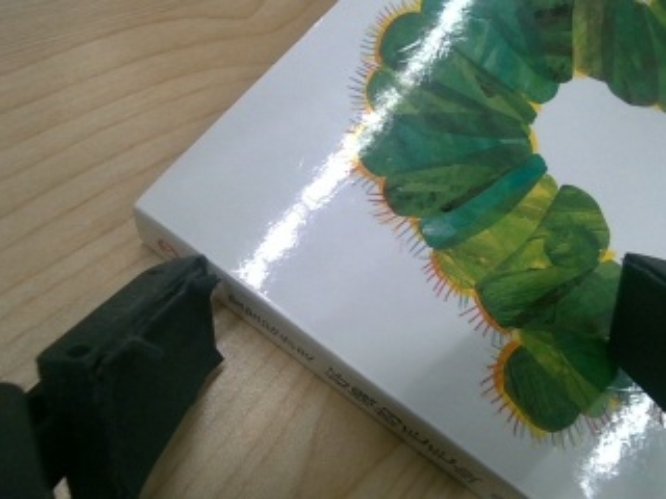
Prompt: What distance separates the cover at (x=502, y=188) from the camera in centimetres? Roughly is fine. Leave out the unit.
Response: 10

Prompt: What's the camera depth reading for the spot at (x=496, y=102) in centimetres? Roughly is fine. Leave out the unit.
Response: 11

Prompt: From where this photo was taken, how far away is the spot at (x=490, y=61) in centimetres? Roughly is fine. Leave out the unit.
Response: 11

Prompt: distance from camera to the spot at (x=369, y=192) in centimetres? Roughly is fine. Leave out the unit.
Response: 11

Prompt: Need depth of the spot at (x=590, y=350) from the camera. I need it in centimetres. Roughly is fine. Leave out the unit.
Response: 9

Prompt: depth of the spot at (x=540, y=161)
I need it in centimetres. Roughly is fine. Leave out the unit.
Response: 10

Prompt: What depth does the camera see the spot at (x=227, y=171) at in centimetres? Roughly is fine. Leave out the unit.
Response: 10

